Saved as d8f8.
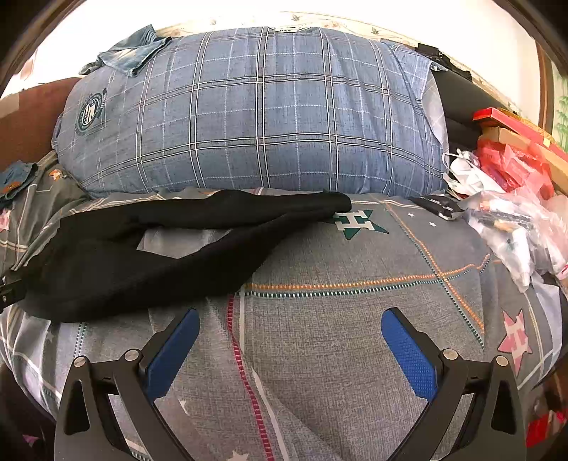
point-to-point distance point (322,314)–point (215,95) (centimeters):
50
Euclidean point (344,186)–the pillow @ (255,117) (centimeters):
25
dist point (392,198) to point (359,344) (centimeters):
35
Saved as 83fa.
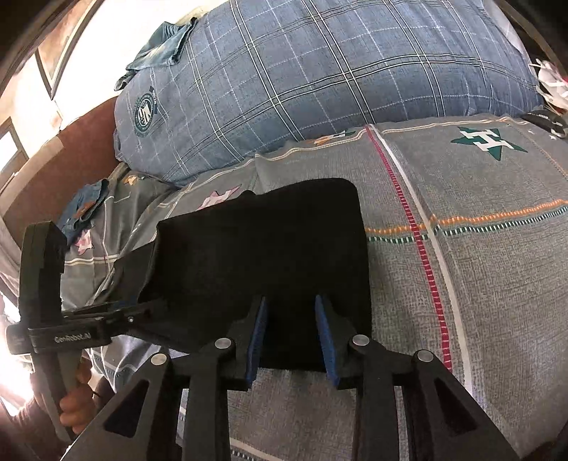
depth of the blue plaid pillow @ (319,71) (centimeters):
32
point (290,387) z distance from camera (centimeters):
11
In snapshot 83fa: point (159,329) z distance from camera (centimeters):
16
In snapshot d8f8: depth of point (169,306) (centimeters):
18
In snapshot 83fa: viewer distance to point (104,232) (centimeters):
43
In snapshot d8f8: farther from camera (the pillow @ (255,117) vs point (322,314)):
pillow @ (255,117)
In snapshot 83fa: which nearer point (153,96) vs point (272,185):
point (272,185)
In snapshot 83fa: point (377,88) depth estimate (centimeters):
30
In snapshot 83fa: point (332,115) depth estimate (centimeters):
37
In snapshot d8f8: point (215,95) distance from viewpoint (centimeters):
40
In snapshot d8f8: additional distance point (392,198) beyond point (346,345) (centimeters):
25
